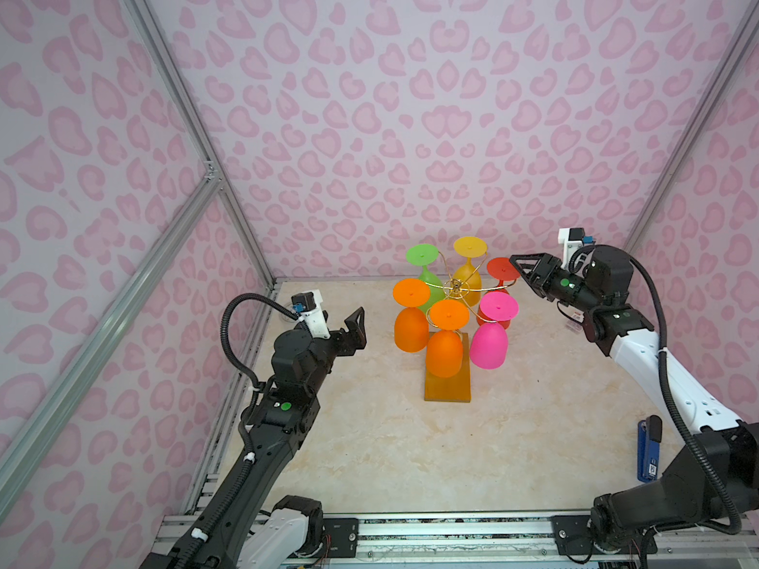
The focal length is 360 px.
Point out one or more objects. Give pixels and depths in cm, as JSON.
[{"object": "green wine glass", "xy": [424, 255], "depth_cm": 82.3}, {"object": "gold wire glass rack", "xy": [437, 389], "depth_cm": 94.7}]
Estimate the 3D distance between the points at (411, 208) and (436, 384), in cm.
51.2
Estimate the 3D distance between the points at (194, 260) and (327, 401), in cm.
48.1
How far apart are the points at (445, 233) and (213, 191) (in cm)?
63.7
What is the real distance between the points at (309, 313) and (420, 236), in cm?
58.7
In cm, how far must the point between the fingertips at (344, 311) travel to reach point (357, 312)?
6.0
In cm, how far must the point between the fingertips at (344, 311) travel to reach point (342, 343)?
10.7
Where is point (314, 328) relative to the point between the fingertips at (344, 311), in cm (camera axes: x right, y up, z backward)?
-3.0, -3.2, 10.5
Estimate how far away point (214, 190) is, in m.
0.901
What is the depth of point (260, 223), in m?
1.088
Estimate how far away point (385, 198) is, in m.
1.043
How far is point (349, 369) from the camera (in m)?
1.011
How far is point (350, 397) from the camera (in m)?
0.960
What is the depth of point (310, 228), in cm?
111.3
